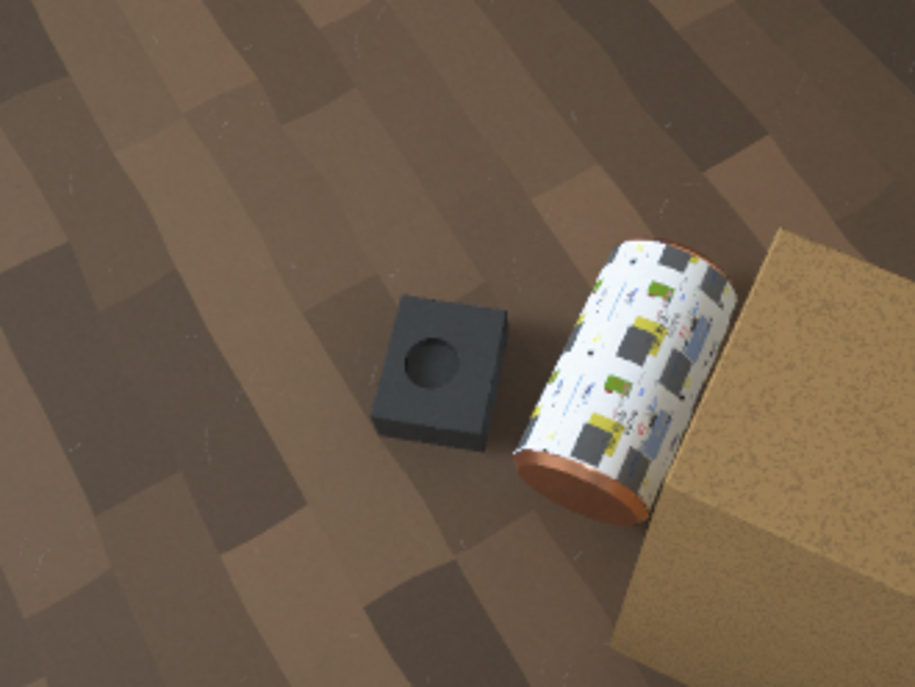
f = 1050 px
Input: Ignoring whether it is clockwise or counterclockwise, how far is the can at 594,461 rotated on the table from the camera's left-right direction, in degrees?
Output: 64 deg
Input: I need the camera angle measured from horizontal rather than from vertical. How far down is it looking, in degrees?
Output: 65 deg
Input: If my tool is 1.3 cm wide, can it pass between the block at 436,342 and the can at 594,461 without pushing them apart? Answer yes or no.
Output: yes
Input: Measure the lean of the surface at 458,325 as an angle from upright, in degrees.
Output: 89 deg
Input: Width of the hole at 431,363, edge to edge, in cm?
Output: 2.6 cm
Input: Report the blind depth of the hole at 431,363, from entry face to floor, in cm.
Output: 0.8 cm
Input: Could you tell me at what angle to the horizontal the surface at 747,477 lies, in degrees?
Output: 0 deg
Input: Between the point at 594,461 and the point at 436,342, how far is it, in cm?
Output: 11.3 cm
